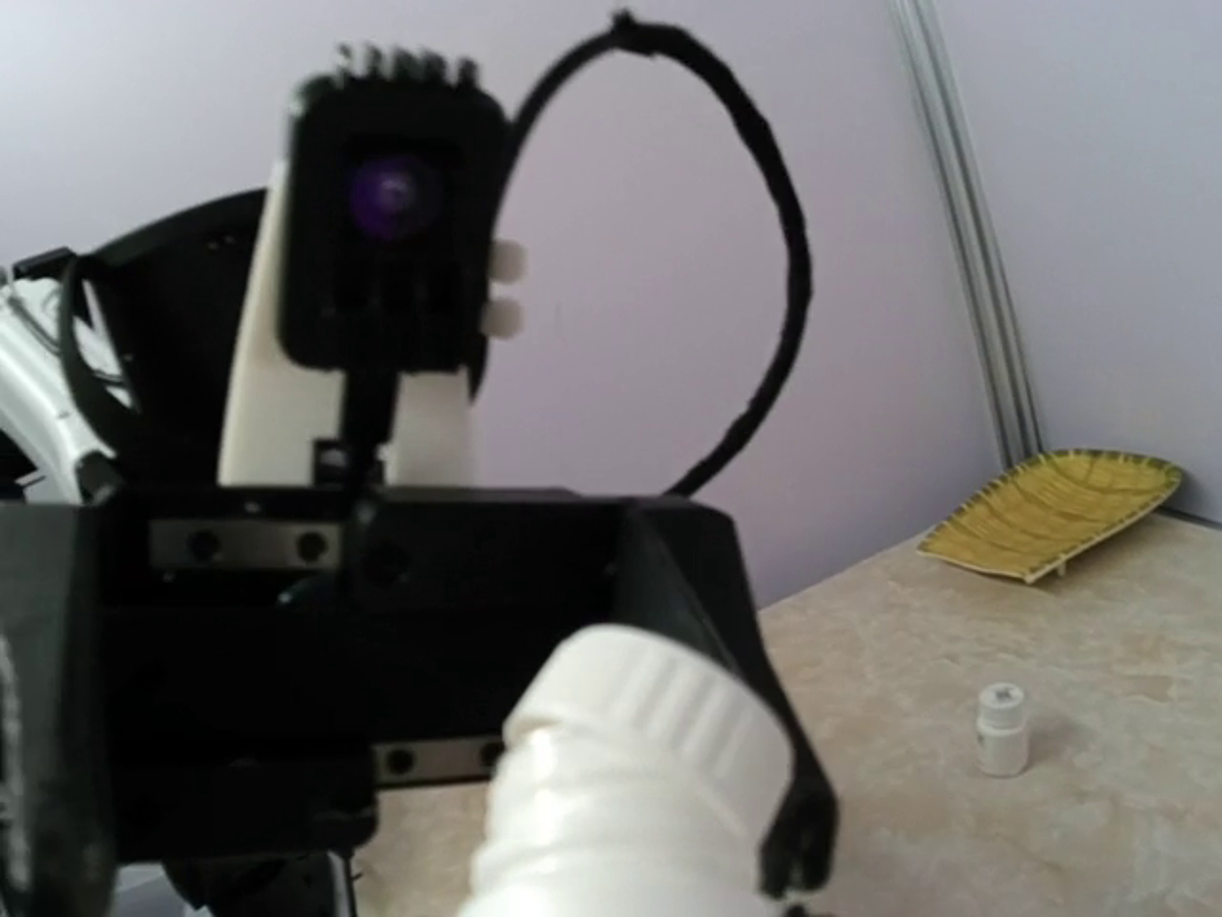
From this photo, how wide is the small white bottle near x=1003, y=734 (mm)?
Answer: 30 mm.
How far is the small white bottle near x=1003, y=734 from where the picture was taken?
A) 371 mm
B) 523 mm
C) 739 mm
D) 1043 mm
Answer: B
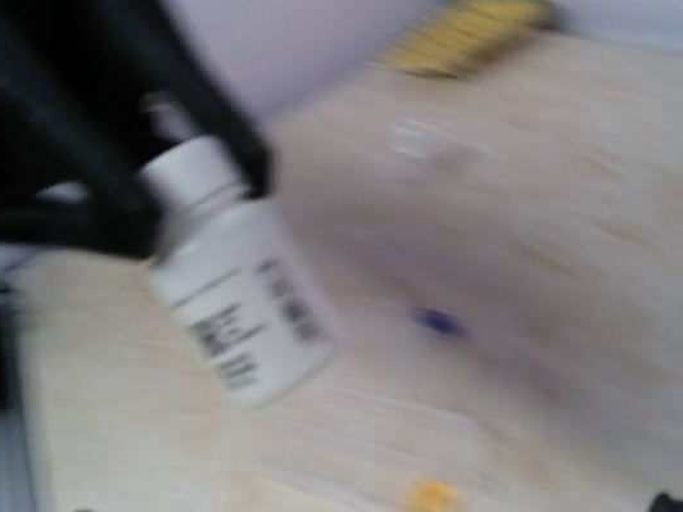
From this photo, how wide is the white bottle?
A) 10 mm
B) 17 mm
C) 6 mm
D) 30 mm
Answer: D
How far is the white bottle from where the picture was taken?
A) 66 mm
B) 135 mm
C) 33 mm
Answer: B
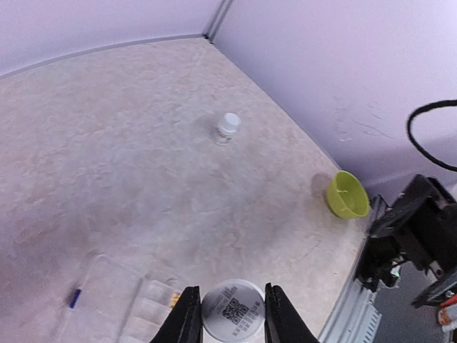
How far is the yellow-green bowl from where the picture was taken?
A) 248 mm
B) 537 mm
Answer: B
